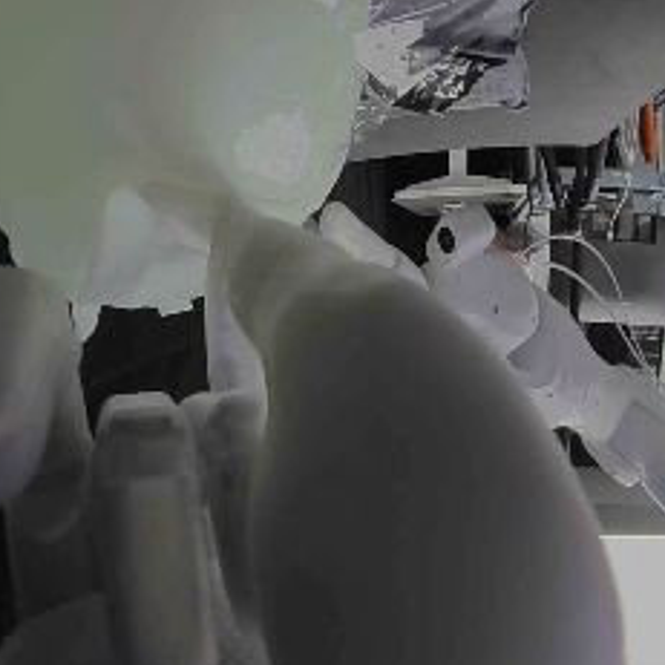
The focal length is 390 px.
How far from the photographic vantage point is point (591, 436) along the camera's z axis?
41.9cm

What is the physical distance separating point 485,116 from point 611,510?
2472mm

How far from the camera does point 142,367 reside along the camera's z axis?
0.83 metres

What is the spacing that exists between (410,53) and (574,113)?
311 mm

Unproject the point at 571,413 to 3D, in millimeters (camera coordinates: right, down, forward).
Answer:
(253, 65, 363)

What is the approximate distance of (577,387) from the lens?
13.82 inches

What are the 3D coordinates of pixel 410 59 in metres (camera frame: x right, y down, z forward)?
(0.068, -0.188, 0.300)

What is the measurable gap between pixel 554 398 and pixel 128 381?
80.4cm

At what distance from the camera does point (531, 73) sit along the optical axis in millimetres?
349

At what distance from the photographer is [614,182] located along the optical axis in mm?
1139

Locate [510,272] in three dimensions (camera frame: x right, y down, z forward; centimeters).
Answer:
(15.8, -4.4, 32.2)

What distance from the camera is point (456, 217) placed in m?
0.30

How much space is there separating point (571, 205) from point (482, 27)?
1.990 feet

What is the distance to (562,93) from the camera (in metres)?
0.39

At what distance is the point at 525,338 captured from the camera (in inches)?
12.62

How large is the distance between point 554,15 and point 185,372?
0.95 m

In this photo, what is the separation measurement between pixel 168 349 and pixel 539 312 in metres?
0.83

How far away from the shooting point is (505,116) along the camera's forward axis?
486mm
